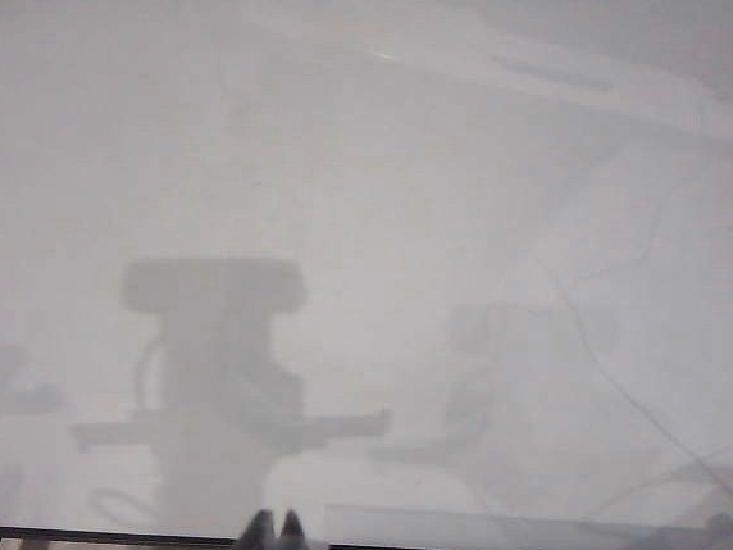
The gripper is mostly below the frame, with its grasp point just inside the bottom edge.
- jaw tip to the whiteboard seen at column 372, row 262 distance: 33.2 centimeters
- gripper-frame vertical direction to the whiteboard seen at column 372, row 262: down
